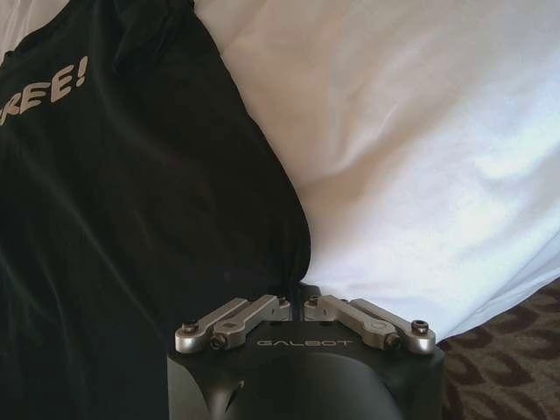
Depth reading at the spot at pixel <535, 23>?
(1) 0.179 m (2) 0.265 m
1
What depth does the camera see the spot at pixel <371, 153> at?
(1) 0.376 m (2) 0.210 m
2
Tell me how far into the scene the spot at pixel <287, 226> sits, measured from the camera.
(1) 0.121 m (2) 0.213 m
2
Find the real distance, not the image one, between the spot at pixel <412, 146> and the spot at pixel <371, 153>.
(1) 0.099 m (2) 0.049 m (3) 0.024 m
3
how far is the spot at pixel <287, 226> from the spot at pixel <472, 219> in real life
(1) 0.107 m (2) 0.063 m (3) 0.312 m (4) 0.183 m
1
